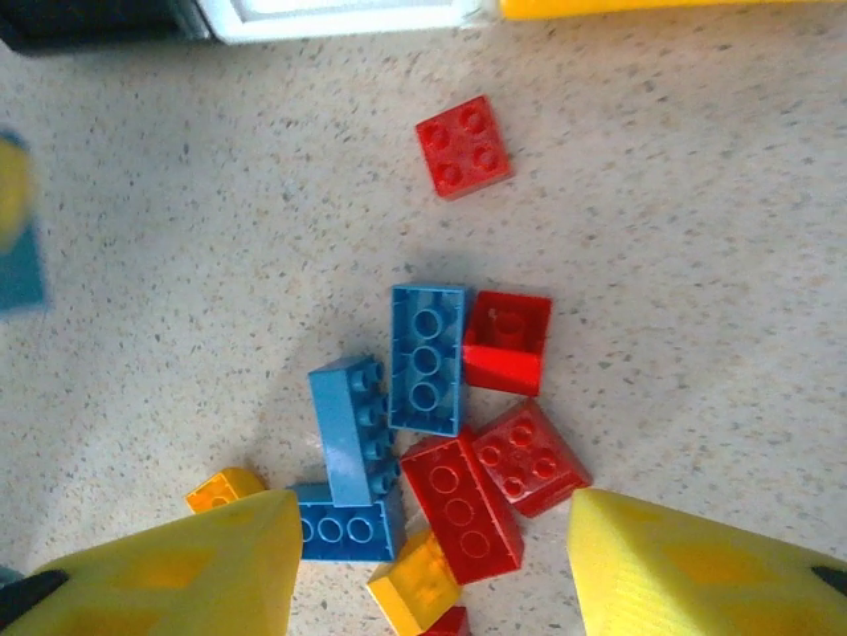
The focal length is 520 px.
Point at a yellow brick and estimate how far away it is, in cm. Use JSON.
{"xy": [416, 588], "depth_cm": 23.6}
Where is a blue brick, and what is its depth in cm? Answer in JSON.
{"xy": [363, 467], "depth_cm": 22.9}
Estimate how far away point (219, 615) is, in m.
0.060
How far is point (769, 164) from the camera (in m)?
0.194
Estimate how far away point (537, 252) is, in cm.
22.4
